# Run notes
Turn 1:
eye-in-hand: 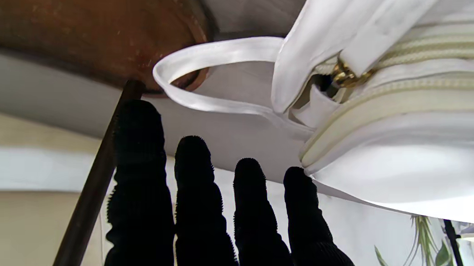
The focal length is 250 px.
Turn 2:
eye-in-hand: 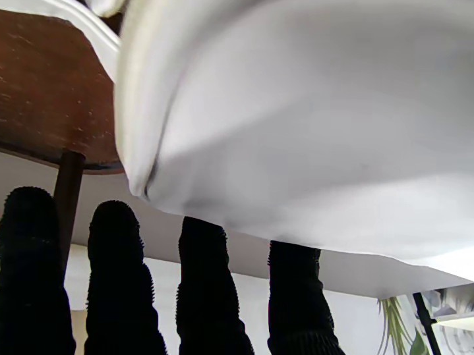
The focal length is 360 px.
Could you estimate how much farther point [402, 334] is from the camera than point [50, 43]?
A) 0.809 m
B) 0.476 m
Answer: A)
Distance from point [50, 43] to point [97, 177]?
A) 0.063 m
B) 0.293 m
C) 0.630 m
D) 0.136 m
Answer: D)
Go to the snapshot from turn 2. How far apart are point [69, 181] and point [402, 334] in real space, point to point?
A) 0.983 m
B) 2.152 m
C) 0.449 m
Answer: A)
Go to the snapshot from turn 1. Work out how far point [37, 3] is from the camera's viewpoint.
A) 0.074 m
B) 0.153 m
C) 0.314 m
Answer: B)
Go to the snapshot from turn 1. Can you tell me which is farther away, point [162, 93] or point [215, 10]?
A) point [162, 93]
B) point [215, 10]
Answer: A)
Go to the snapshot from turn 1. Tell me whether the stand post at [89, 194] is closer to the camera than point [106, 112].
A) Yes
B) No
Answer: A)
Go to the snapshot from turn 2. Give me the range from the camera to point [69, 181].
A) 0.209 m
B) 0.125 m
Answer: A)
